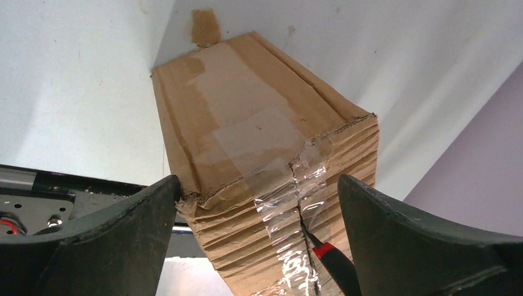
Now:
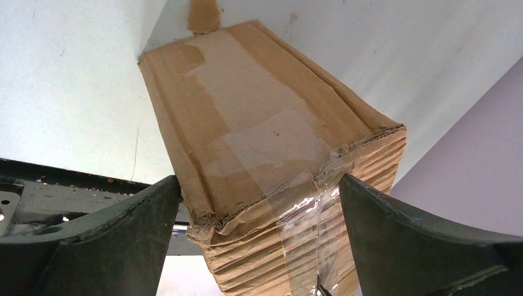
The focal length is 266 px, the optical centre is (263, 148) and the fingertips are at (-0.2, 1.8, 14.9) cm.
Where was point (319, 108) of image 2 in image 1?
[299, 104]
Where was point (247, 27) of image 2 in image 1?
[245, 38]
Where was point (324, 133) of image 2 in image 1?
[301, 125]
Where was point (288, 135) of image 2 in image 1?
[269, 129]
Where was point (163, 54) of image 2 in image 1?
[171, 67]
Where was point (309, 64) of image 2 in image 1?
[294, 67]
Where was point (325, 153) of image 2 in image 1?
[301, 142]
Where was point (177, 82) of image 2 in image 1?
[179, 90]
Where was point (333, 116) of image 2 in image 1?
[311, 111]
